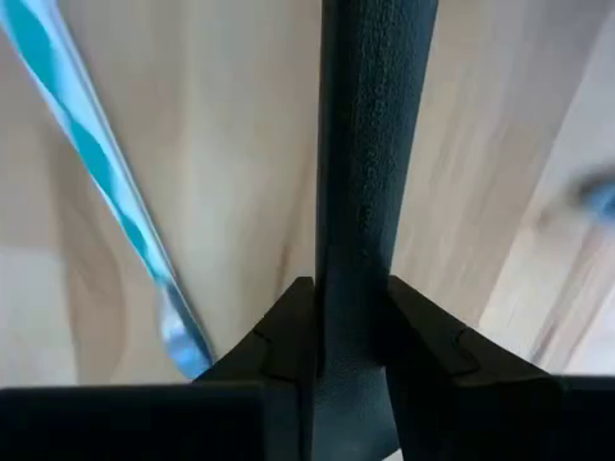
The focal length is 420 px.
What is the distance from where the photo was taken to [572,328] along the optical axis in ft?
0.650

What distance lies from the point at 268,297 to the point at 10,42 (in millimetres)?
121

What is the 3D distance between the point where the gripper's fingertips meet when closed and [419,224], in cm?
6.7

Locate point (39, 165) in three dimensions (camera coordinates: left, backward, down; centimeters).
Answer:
(9.1, -14.0, -2.2)

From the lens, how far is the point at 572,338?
0.660 ft

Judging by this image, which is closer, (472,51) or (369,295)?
(369,295)

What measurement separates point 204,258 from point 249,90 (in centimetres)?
6.6

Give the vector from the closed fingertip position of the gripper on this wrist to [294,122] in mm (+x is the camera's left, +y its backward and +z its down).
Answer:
(16, -32, -54)

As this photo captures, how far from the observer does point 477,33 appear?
13.3 cm

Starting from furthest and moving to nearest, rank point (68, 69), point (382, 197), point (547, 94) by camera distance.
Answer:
point (547, 94), point (68, 69), point (382, 197)

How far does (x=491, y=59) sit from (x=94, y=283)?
0.547ft

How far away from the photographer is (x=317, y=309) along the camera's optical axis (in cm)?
8.7

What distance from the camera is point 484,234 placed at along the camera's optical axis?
169 millimetres

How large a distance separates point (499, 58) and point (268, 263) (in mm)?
110

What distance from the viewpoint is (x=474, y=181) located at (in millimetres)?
157

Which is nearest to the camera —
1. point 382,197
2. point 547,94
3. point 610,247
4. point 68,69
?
point 382,197

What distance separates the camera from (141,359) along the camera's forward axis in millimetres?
183

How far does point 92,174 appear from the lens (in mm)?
137

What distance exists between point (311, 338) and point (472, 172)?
107 mm

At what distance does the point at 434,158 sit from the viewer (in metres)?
0.152

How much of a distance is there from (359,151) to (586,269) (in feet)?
0.531

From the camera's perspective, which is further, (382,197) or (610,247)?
(610,247)

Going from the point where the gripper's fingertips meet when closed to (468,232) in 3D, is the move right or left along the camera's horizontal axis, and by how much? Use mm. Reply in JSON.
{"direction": "right", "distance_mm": 53}

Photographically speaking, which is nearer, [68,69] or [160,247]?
[68,69]

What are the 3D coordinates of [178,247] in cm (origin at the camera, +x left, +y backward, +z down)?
(4.9, -15.9, 0.7)

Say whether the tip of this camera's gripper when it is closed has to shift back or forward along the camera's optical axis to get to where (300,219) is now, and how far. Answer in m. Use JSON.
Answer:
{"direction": "forward", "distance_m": 0.049}

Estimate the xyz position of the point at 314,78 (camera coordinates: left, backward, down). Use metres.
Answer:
(-0.002, -0.135, -0.050)
